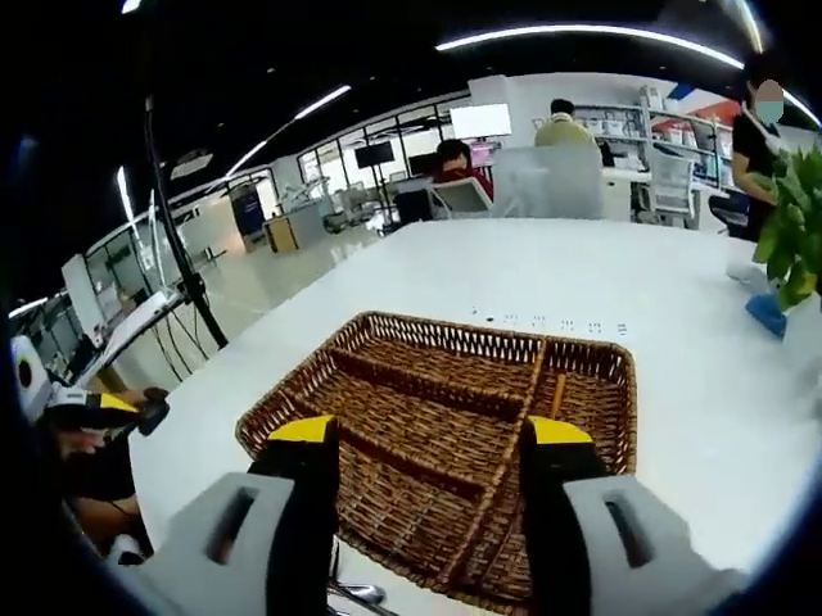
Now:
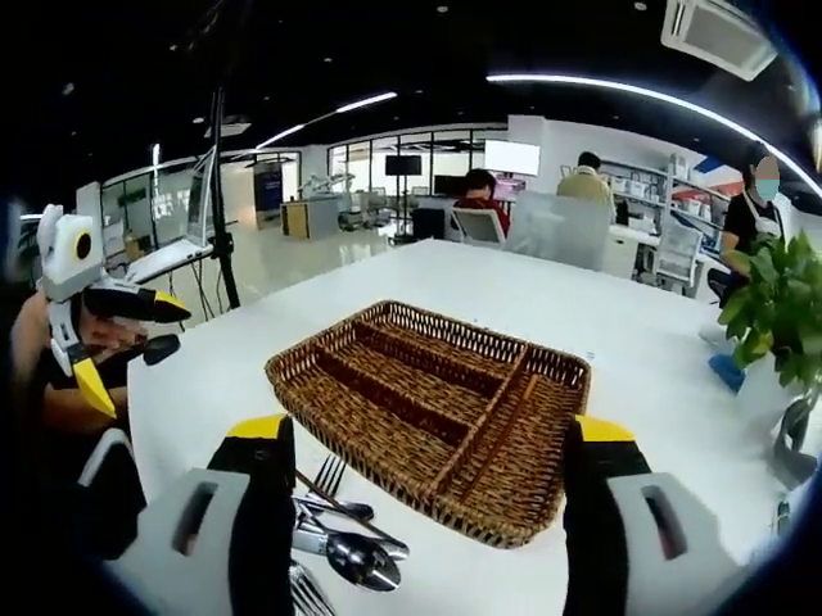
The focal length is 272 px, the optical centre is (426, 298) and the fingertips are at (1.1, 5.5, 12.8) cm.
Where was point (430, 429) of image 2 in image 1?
[437, 483]
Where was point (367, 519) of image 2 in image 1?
[376, 603]
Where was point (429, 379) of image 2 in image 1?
[428, 408]
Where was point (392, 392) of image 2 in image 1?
[378, 447]
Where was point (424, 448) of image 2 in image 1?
[433, 509]
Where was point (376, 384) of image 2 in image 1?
[358, 437]
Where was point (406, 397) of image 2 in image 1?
[395, 453]
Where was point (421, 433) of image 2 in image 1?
[427, 488]
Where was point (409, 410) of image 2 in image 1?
[405, 464]
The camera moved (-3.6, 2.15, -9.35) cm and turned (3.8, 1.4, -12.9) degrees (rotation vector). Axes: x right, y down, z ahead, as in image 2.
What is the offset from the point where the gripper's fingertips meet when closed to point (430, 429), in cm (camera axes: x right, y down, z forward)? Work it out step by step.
Same point in image 1: (437, 483)
Lens distortion: too large to triangulate
Estimated depth ~ 26.7 cm
Right of the camera ~ 0.5 cm
Down from the camera ~ 14.0 cm
From the fingertips = (right, down, depth) - fingertips = (0.5, 14.0, 26.7) - (1.1, 5.5, 12.8) = (-0.6, 8.5, 13.9) cm
Between the fingers? no
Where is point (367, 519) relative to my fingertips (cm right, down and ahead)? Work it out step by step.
Same point in image 1: (376, 603)
Lens distortion: too large to triangulate
Estimated depth ~ 17.7 cm
Right of the camera ~ -5.2 cm
Down from the camera ~ 19.6 cm
From the fingertips = (right, down, depth) - fingertips = (-5.2, 19.6, 17.7) - (1.1, 5.5, 12.8) = (-6.3, 14.1, 4.9) cm
Between the fingers? no
